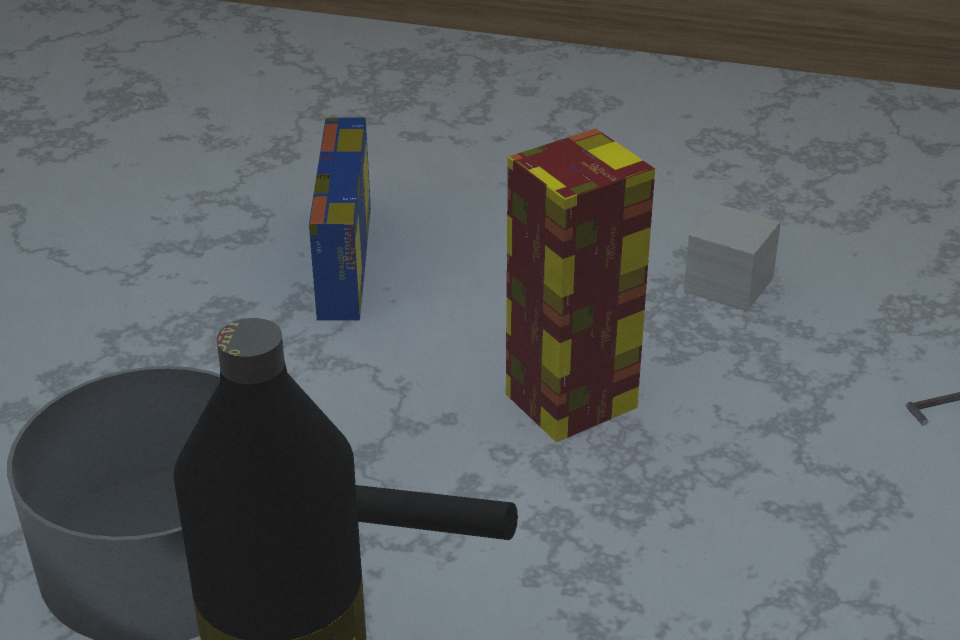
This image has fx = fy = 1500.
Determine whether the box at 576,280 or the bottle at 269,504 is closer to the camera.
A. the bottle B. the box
A
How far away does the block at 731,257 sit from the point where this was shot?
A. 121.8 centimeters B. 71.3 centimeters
A
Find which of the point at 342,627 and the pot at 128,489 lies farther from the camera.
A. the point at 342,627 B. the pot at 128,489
B
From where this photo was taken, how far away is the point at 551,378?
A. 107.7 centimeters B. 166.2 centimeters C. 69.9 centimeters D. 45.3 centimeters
A
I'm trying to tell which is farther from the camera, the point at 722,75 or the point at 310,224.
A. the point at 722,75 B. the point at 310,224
A
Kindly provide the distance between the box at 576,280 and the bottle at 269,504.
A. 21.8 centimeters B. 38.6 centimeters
B
